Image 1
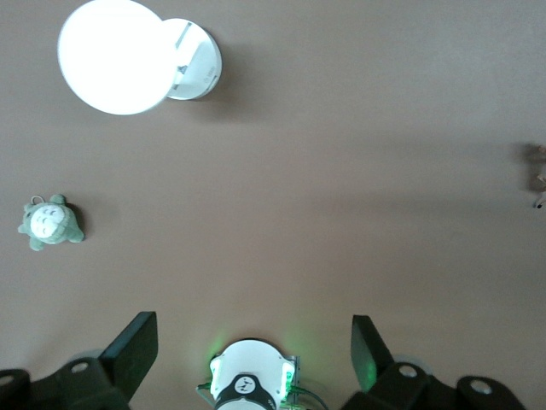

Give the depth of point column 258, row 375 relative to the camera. 676 mm.
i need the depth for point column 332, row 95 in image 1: 550 mm.
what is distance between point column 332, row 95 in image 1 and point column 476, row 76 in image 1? 232 mm.
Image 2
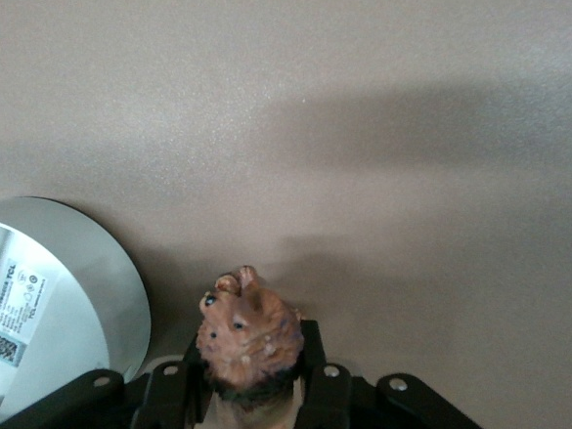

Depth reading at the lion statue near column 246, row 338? 111 mm.
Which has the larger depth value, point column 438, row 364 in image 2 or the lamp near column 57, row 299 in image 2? Point column 438, row 364 in image 2.
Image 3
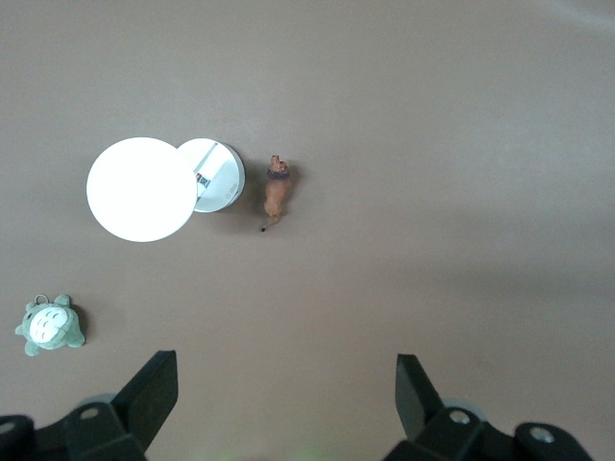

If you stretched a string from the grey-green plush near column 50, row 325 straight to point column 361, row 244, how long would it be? 547 mm.
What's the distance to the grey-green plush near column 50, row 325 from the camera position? 628 mm.
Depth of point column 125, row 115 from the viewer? 618 mm.
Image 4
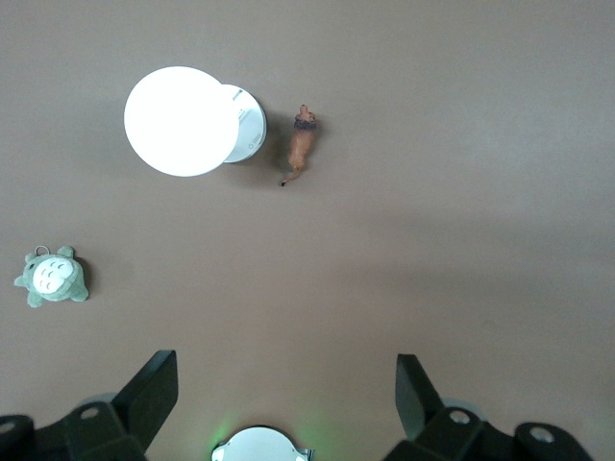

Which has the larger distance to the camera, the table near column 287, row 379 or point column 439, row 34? The table near column 287, row 379.
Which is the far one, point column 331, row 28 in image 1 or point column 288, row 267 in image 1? Point column 288, row 267 in image 1.
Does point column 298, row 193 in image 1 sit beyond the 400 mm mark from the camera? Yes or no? Yes.
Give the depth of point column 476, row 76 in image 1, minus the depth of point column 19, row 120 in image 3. -102 mm.
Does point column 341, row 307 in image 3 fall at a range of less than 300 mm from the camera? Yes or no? No.
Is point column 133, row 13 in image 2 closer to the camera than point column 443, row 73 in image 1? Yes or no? Yes.
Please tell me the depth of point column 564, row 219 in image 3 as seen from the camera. 601 mm.
